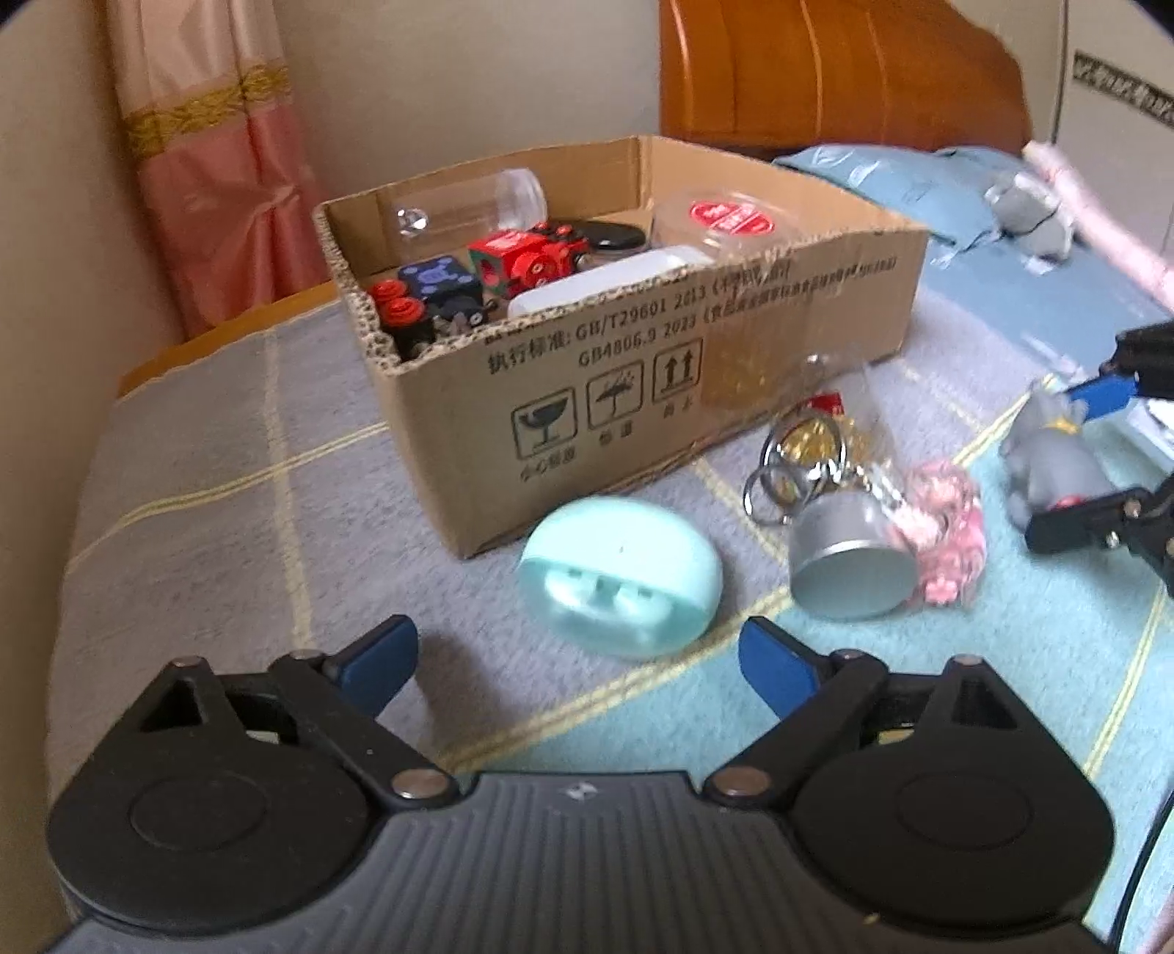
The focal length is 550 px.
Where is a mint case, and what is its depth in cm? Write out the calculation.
Position in the image: (624, 580)
Edges: (523, 548), (718, 607)
Apparent size = sqrt((718 - 523)^2 + (607 - 548)^2) = 204 px
Real size: about 5.9 cm
Distance from the camera = focal length * real size / apparent size = 550 * 5.9 / 204 = 15.9 cm
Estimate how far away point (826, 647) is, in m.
0.152
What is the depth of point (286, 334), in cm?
29.7
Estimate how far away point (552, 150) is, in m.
0.331
